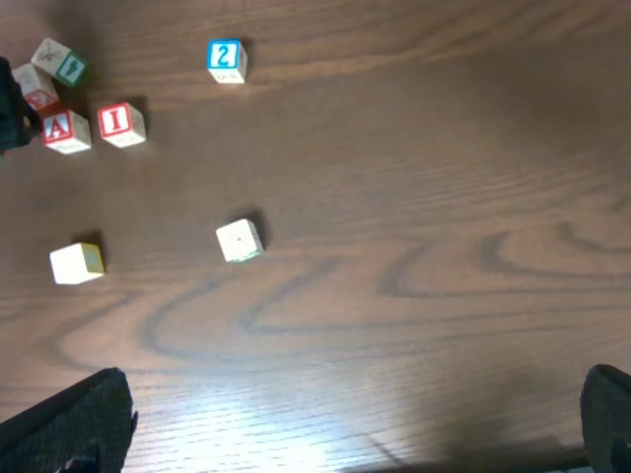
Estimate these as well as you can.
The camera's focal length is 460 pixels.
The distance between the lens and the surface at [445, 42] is 45.0 cm.
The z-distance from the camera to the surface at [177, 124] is 47.5 cm.
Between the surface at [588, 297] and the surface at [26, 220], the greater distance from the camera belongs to the surface at [26, 220].
